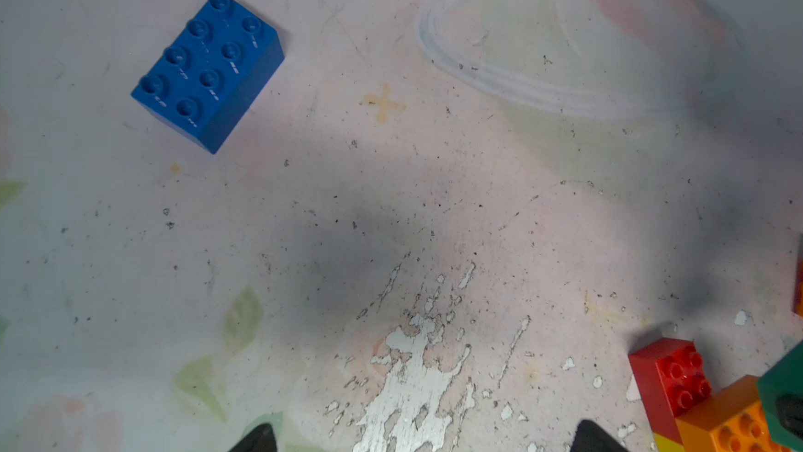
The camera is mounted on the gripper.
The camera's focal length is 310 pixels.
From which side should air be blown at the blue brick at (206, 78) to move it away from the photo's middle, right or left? Right
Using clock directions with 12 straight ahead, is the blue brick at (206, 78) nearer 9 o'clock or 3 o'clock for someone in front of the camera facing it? 3 o'clock
